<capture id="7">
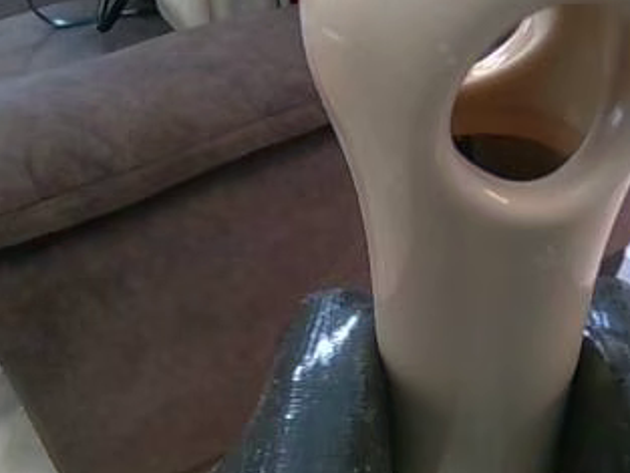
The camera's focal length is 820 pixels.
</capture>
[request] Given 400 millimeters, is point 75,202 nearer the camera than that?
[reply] Nope.
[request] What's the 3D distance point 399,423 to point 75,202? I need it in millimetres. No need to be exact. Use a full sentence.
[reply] In the real scene, point 399,423 and point 75,202 are separated by 633 millimeters, point to point.
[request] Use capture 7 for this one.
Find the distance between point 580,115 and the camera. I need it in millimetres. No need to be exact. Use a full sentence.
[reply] Seen from the camera, point 580,115 lies at a depth of 65 millimeters.
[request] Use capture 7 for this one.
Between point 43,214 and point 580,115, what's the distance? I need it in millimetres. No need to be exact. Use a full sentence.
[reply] Point 43,214 and point 580,115 sit about 656 millimeters from each other.
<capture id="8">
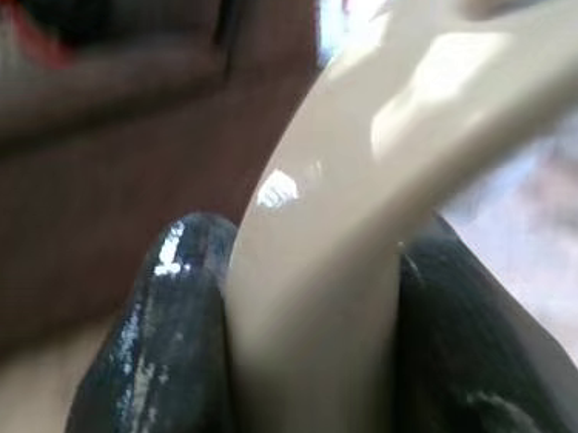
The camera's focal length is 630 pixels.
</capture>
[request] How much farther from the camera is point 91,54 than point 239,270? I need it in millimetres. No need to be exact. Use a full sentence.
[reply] From the viewpoint, point 91,54 is farther than point 239,270 by approximately 884 millimeters.
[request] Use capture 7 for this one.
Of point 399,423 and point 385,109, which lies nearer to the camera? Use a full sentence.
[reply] Of the two, point 399,423 and point 385,109, the one nearest the camera is point 385,109.
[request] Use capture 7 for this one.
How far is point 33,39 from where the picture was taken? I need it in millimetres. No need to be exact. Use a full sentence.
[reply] In camera coordinates, point 33,39 has a depth of 1131 millimeters.
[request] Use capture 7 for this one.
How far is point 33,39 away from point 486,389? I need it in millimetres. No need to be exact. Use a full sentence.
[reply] The real-world distance between point 33,39 and point 486,389 is approximately 1153 millimeters.
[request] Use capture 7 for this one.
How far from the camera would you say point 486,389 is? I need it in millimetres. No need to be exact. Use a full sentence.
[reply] Point 486,389 lies at roughly 75 millimeters from the camera.
